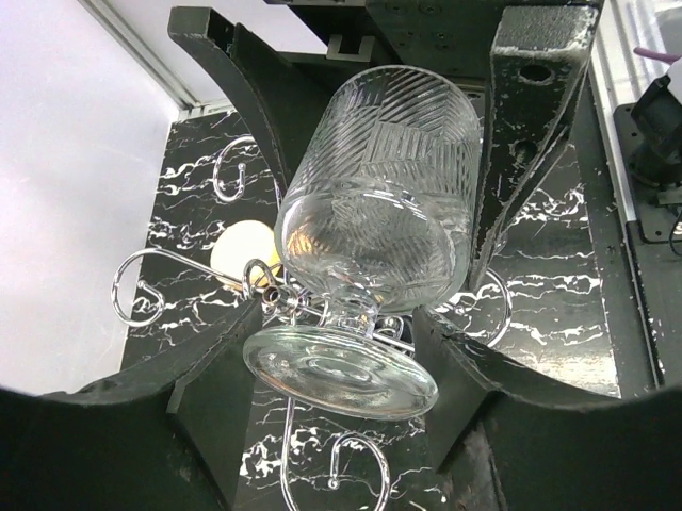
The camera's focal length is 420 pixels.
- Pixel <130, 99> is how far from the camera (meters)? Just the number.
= 0.736
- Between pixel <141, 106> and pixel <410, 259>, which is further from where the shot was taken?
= pixel <141, 106>
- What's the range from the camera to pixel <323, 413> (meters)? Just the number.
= 0.547
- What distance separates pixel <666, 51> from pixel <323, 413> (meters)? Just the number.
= 0.685
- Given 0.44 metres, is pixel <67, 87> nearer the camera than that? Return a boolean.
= False
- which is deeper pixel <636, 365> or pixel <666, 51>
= pixel <666, 51>
